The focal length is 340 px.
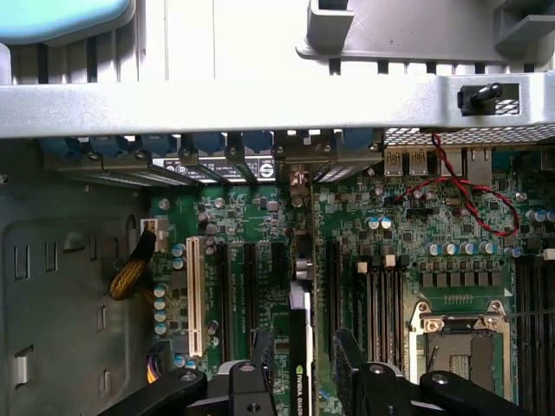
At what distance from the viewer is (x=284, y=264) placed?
256 millimetres

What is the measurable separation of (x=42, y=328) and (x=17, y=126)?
0.302 ft

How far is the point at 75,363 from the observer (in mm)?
173

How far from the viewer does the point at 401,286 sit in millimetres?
254

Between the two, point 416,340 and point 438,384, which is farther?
point 416,340

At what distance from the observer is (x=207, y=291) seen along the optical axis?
259 millimetres

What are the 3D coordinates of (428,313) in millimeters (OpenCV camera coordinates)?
(115, 77, 257)

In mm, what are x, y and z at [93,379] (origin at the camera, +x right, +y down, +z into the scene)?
(-103, 94, 189)

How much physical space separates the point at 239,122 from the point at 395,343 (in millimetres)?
220

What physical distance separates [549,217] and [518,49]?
0.135m

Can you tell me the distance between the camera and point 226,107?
107mm

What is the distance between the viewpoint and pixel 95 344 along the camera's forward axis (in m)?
0.192

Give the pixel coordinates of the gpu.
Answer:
(301, 347)

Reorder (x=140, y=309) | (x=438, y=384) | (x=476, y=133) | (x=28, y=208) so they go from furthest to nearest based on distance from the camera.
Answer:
1. (x=140, y=309)
2. (x=476, y=133)
3. (x=28, y=208)
4. (x=438, y=384)

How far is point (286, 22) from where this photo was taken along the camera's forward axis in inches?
10.80

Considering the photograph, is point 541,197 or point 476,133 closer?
point 476,133

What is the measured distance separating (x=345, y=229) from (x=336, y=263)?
28mm

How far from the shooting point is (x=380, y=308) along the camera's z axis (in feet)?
0.832

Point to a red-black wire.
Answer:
(469, 199)
